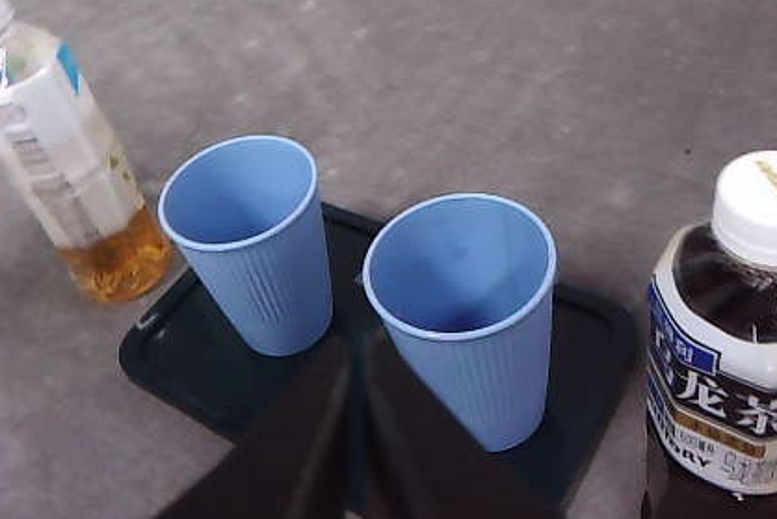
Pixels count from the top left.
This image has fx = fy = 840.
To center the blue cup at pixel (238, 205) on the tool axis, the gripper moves 6.3cm to the left and 11.9cm down.
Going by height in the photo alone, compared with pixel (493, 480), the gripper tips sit higher.
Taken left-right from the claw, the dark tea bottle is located 12.2cm to the right.
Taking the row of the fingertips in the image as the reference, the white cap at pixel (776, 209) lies above it.
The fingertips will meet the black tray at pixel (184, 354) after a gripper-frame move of 9.8cm to the left, 20.9cm down and 31.4cm forward.
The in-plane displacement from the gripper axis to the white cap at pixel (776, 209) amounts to 12.1cm to the right and 2.7cm down.
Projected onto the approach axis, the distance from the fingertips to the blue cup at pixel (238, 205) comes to 32.5cm.
